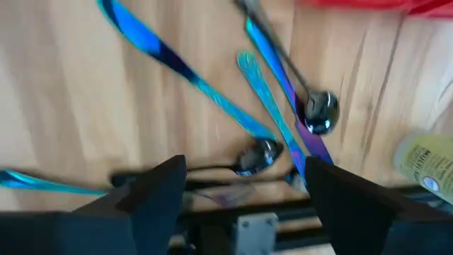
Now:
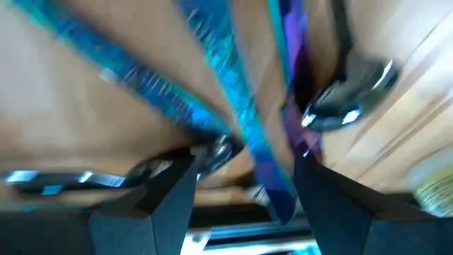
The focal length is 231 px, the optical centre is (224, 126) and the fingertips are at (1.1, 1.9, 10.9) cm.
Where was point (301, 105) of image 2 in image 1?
[301, 120]
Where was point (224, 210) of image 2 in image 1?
[281, 204]
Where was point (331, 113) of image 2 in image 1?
[318, 123]
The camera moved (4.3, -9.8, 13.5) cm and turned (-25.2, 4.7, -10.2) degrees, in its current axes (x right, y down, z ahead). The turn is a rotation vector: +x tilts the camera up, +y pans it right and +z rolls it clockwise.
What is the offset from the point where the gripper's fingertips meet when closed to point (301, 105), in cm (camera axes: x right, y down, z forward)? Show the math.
Same point in image 1: (301, 120)
Lens distortion: small
Without the rotation = (301, 120) rotated by (25.2, -4.7, 10.2) degrees = (296, 26)
Parallax in y = 26 - 105 = -79 px
Pixels from centre = 26 - 126 = -100 px
Depth = (focal length * move down - pixels from centre * move ahead) / parallax = (231 * (-9.8) - (-100) * 13.5) / (-79) = (-2263.8 - (-1350)) / (-79) = -913.8 / (-79) = 11.6 cm
Right of the camera = (x - centre x) * depth / focal length = (301 - 224) * 11.6 / 231 = 3.9 cm
Down from the camera = (y - centre y) * depth / focal length = (105 - 126) * 11.6 / 231 = -1.1 cm
Offset = (right, down, depth) - fingertips = (3.9, -1.1, 11.6) - (1.1, 1.9, 10.9) = (2.8, -3.0, 0.7) cm
Is that point where the fingertips would close? no
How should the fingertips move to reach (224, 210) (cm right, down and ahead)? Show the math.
Same point in image 1: (281, 204)
Lens distortion: small
Without the rotation = (281, 204) rotated by (25.2, -4.7, 10.2) degrees = (254, 106)
Parallax in y = 106 - 210 = -104 px
Pixels from centre = 106 - 126 = -20 px
Depth = (focal length * move down - pixels from centre * move ahead) / parallax = (231 * (-9.8) - (-20) * 13.5) / (-104) = (-2263.8 - (-270)) / (-104) = -1993.8 / (-104) = 19.2 cm
Right of the camera = (x - centre x) * depth / focal length = (224 - 224) * 19.2 / 231 = 0.0 cm
Down from the camera = (y - centre y) * depth / focal length = (210 - 126) * 19.2 / 231 = 7.0 cm
Offset = (right, down, depth) - fingertips = (0.0, 7.0, 19.2) - (1.1, 1.9, 10.9) = (-1.1, 5.1, 8.3) cm
Is that point where the fingertips would close? no
